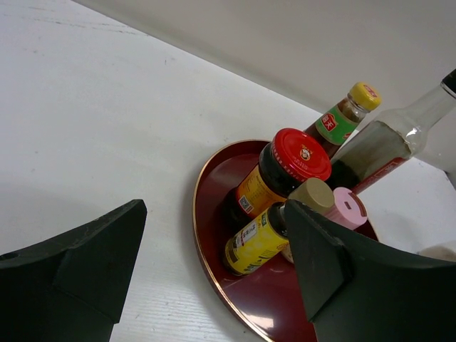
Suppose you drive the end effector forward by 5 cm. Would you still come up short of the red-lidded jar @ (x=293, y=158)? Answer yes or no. Yes.
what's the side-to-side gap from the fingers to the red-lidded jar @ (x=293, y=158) Right: 2.8 in.
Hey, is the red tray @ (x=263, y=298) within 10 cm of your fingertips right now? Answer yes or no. No.
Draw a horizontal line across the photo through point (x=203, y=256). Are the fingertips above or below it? Above.
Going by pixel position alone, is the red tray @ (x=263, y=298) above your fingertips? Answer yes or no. No.
